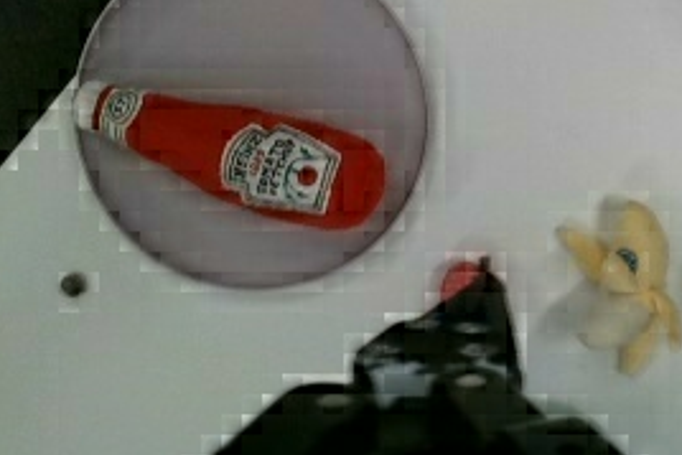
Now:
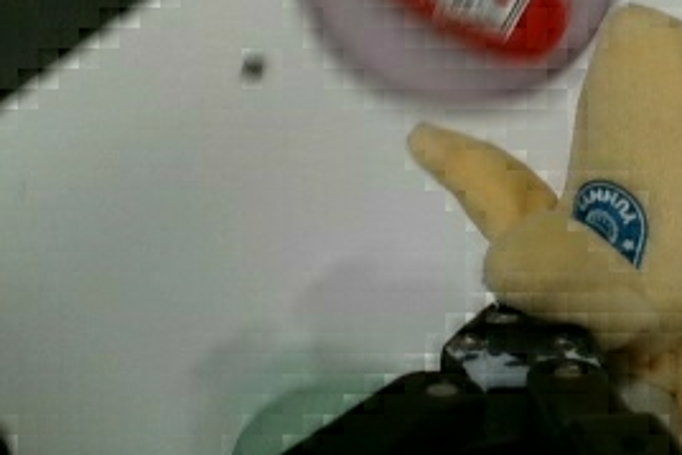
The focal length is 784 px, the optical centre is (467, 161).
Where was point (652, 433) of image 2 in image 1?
on the gripper
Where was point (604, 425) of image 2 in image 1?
on the gripper
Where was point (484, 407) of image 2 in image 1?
on the gripper
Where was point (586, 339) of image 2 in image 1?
on the gripper
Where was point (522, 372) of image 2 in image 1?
on the gripper
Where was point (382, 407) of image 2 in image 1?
on the gripper
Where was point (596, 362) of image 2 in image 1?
on the gripper
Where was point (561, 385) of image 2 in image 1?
on the gripper
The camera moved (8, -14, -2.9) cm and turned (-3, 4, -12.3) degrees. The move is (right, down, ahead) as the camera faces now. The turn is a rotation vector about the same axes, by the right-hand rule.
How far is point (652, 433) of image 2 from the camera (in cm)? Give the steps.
Match in image 1: it moves with the camera, so can't triangulate
Depth ~ 8.9 cm
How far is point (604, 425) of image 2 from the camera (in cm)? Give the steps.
Match in image 1: it moves with the camera, so can't triangulate
Depth ~ 9.0 cm
